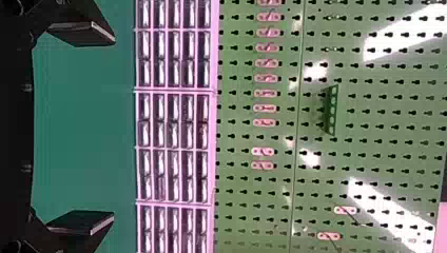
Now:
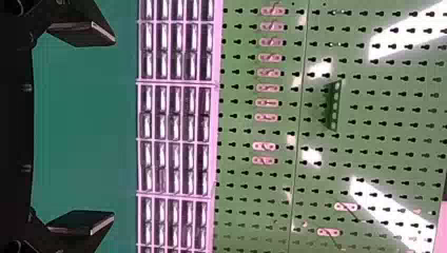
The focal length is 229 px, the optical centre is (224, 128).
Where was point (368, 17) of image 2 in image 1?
[363, 22]
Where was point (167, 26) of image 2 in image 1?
[164, 34]
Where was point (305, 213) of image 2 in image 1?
[305, 217]
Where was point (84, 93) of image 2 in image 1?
[82, 104]
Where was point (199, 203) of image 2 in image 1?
[199, 211]
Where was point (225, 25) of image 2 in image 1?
[221, 32]
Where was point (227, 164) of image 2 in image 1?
[226, 170]
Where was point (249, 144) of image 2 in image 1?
[248, 150]
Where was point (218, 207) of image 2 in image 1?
[218, 213]
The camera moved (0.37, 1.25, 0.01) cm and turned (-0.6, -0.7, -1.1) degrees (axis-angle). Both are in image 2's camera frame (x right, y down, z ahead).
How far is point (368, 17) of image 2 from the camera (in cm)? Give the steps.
Same point in image 1: (363, 22)
Lens distortion: small
Without the rotation = (363, 22) rotated by (0.6, 0.7, 1.1) degrees = (370, 21)
Shift in y = 21 − 17 = 4 px, too small to triangulate
Depth by eye ≈ 72.0 cm
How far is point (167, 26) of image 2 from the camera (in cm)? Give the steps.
Same point in image 1: (164, 34)
Lens distortion: small
Without the rotation = (164, 34) rotated by (0.6, 0.7, 1.1) degrees = (169, 30)
Shift in y = 30 − 26 = 4 px, too small to triangulate
Depth by eye ≈ 62.7 cm
